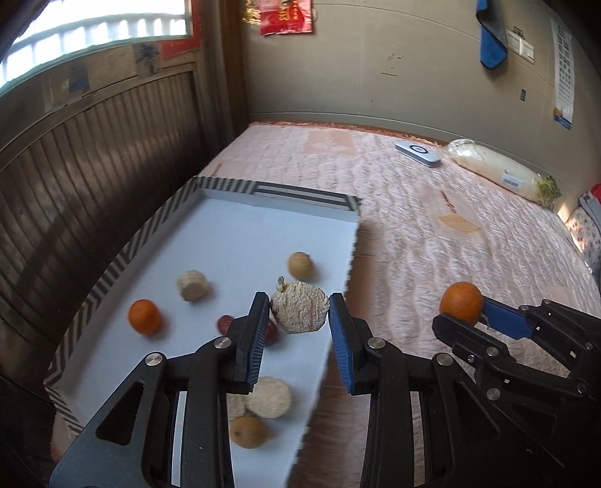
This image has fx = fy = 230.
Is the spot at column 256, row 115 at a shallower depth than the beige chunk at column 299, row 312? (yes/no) no
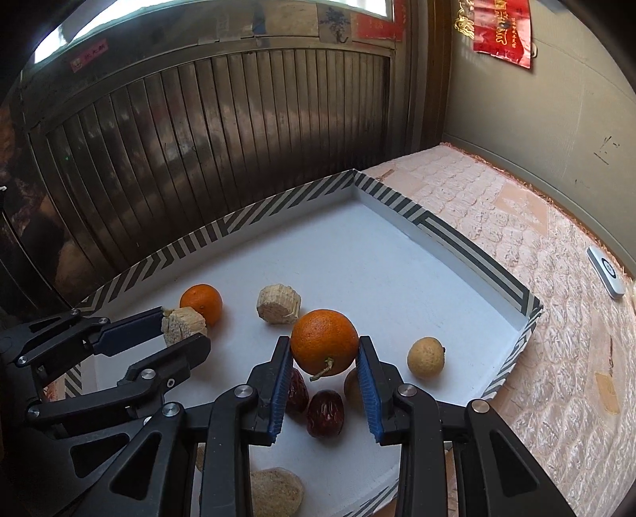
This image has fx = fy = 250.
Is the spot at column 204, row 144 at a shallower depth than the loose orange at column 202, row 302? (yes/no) no
